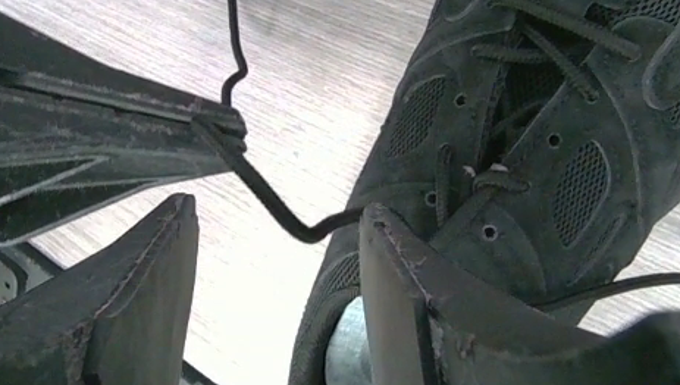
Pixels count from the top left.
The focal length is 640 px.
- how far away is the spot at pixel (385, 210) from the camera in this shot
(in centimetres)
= 13.3
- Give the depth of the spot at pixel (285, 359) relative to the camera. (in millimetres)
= 360
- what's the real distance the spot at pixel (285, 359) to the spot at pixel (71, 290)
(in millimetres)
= 284
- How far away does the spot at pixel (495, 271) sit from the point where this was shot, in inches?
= 7.0
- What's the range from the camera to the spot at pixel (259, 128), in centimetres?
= 32.4
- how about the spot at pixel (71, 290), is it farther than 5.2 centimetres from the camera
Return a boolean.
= True
